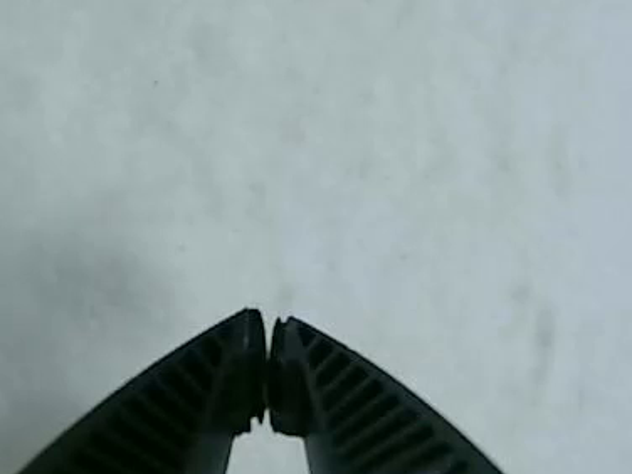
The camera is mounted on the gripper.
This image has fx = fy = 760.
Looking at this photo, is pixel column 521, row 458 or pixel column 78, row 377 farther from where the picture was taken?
pixel column 521, row 458
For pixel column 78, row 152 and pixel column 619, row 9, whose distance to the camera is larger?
pixel column 619, row 9
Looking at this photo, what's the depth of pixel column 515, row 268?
19.8 centimetres
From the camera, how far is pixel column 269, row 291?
16.9 centimetres
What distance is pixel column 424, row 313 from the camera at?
18.5 centimetres
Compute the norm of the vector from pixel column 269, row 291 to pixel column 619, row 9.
13.8 centimetres
